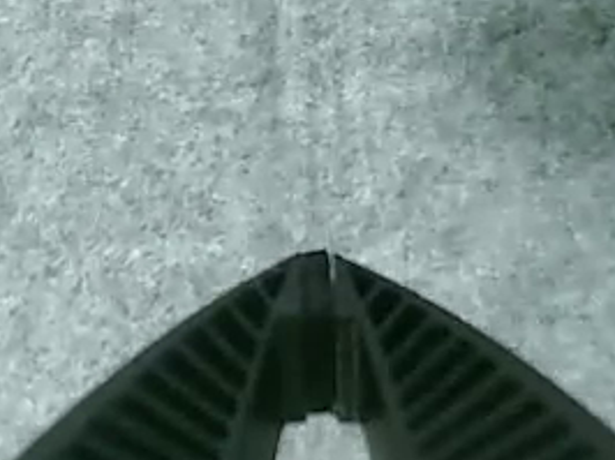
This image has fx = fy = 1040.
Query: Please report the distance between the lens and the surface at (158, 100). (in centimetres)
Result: 19.5 centimetres
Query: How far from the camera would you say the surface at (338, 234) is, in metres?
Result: 0.191 metres
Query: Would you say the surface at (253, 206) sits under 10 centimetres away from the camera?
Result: No
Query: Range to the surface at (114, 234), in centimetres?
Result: 20.1 centimetres
